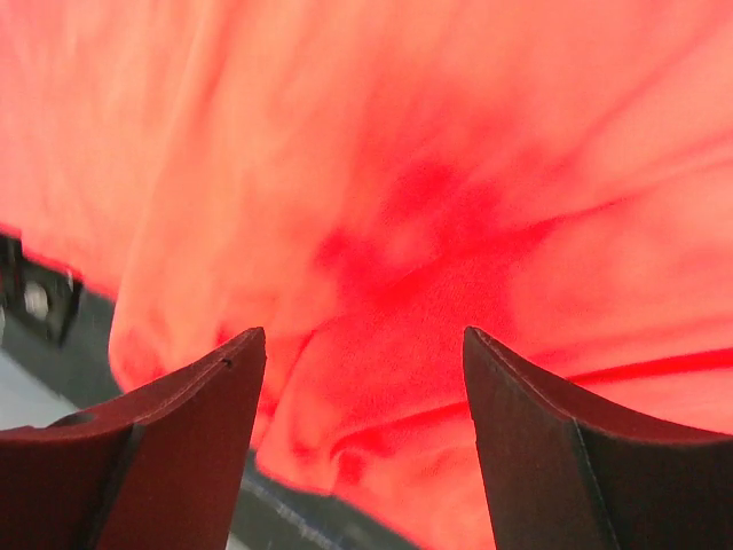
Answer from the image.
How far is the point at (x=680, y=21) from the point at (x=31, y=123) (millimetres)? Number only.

320

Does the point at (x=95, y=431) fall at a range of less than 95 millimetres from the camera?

yes

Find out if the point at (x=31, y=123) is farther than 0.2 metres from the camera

yes

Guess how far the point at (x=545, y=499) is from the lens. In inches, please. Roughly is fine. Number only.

3

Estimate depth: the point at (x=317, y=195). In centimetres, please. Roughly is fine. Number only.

22

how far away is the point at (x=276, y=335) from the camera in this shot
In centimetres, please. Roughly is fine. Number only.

24

